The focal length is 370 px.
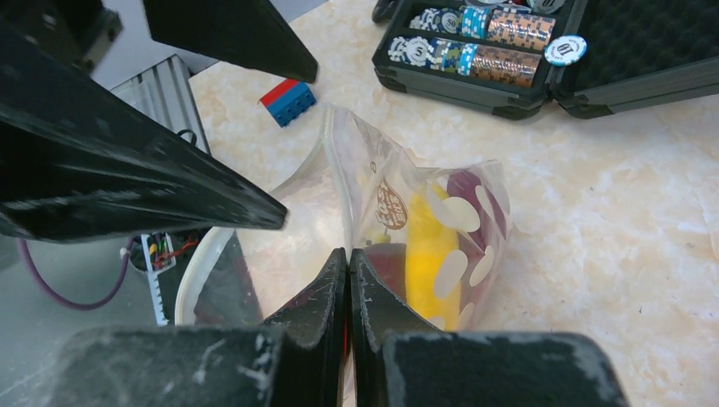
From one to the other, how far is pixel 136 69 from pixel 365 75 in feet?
1.31

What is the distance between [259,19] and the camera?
0.15 metres

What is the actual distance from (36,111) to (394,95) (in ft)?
1.49

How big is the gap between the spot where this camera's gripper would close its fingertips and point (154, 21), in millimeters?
133

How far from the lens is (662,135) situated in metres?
0.40

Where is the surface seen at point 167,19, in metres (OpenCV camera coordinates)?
(-0.083, -0.081, 0.156)

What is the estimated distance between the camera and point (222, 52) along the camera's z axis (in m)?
0.17

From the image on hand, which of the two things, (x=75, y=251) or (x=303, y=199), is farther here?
(x=75, y=251)

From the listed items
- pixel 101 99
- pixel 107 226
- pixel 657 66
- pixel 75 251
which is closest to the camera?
pixel 101 99

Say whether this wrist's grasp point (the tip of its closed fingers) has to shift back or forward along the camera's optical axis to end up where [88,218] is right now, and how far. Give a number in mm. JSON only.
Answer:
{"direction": "back", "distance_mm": 27}

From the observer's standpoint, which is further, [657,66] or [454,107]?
[454,107]

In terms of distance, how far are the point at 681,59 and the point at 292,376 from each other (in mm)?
414

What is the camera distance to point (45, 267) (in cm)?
52.7

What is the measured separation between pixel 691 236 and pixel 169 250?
1.971 feet

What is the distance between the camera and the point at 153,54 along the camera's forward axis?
60.9 cm

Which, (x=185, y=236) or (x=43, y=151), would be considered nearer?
(x=43, y=151)

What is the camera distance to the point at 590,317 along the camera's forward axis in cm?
35.8

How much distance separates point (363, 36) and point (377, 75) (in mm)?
111

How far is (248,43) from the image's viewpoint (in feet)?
0.53

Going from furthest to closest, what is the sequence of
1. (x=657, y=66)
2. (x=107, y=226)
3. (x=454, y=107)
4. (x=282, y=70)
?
(x=454, y=107) → (x=657, y=66) → (x=282, y=70) → (x=107, y=226)

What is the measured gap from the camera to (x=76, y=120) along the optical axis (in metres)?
0.09

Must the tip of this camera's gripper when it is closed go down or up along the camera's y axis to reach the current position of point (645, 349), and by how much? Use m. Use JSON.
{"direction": "down", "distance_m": 0.114}

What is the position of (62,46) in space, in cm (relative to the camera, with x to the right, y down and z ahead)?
(-9.6, -5.2, 11.7)

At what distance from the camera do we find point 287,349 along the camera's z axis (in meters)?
0.03

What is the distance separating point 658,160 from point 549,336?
0.47m

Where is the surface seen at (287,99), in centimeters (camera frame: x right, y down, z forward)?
(-9.7, -14.4, 49.6)

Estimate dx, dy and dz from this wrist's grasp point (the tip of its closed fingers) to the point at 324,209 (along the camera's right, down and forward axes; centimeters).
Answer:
(-1.4, -1.9, 3.9)
